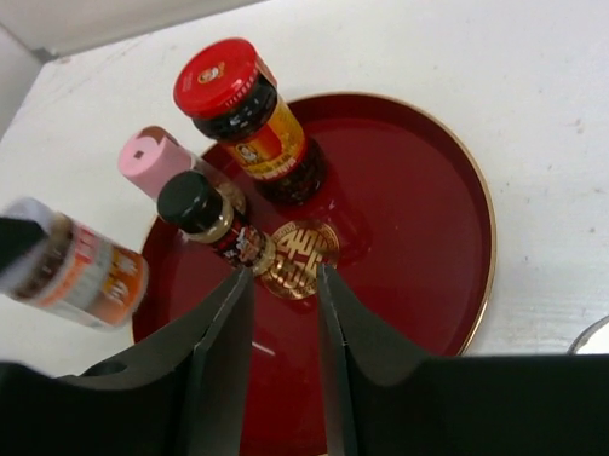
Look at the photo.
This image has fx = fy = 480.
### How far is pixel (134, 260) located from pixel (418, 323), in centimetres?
20.2

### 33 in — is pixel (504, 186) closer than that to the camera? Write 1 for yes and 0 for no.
1

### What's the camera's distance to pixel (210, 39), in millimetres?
596

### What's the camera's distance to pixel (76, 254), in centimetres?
29.2

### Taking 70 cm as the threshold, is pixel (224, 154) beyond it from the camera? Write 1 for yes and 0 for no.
0

